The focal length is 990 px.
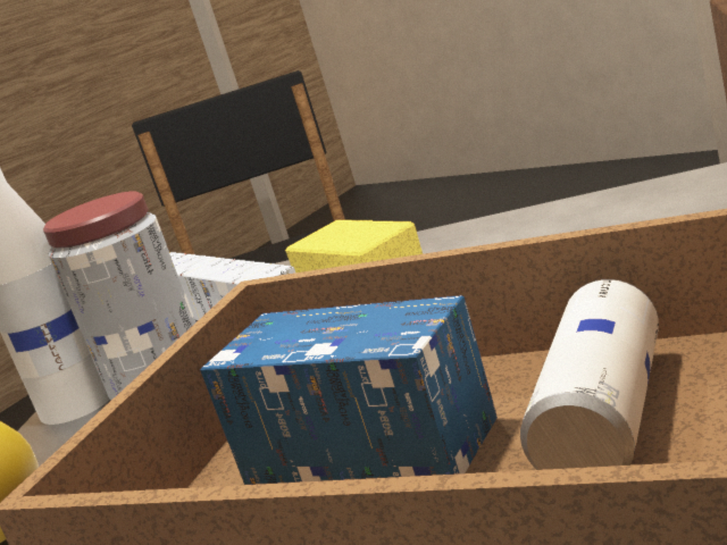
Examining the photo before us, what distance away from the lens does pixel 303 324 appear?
561 millimetres

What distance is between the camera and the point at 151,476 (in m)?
0.560

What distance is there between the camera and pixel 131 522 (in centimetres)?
43.9

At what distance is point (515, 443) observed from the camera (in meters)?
0.526

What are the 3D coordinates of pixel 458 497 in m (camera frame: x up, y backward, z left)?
(-0.085, -0.371, -0.036)

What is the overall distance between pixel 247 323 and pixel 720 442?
1.057ft

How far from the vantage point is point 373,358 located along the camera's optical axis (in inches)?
19.27

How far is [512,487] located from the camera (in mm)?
360

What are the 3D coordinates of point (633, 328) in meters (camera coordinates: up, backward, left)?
(-0.029, -0.514, -0.141)

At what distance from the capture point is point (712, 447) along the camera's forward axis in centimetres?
47.0

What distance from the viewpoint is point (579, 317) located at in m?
0.522

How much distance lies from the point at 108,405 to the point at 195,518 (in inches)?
5.68

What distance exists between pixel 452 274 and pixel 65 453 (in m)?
0.252

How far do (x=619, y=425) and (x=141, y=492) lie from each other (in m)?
0.216

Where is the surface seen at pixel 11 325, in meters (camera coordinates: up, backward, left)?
(-0.038, -0.721, 0.254)

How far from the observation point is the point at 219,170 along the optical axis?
240.7cm

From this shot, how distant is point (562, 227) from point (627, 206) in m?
0.058

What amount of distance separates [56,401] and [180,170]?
1.700m
